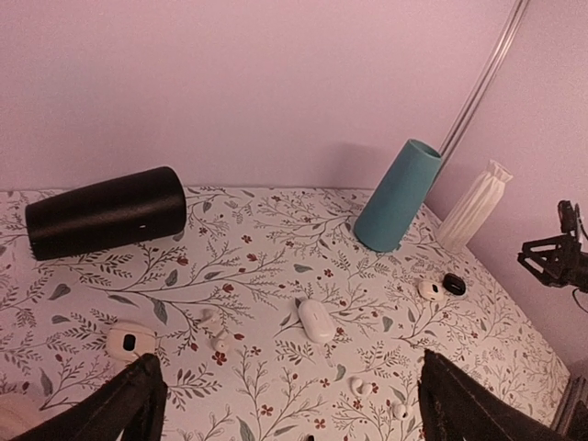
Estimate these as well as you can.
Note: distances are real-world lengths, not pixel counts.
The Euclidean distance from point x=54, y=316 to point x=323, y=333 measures 33 centimetres.
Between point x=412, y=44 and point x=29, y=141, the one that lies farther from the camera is point x=412, y=44.
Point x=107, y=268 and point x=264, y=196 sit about 33 centimetres from each other.
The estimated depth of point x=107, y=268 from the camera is 35 centimetres.
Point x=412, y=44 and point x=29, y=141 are 71 centimetres apart.
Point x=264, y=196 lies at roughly 61 centimetres from the camera.
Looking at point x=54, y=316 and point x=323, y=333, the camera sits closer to point x=54, y=316.
